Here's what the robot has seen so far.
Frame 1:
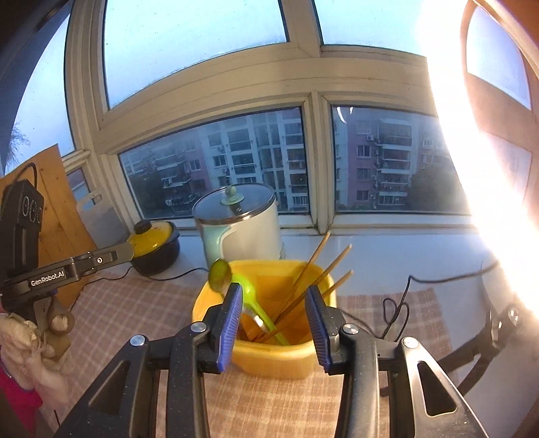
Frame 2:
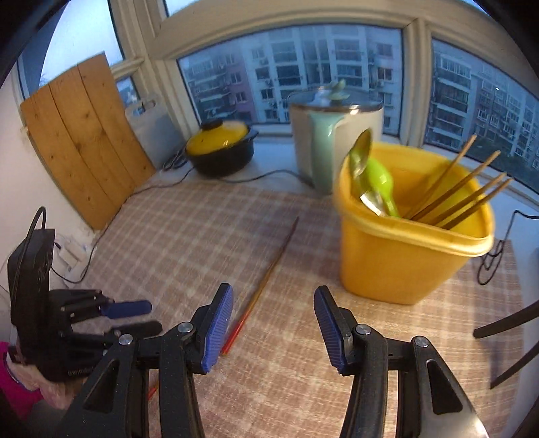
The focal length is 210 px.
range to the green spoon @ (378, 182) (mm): 180
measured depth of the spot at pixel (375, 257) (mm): 147
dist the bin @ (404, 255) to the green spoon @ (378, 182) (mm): 85
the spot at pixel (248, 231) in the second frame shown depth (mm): 321
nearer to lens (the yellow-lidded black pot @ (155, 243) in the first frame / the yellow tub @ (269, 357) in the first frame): yellow tub
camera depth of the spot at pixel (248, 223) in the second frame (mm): 332
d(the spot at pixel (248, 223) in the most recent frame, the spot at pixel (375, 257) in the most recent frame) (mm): 221
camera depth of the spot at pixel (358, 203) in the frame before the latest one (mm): 511
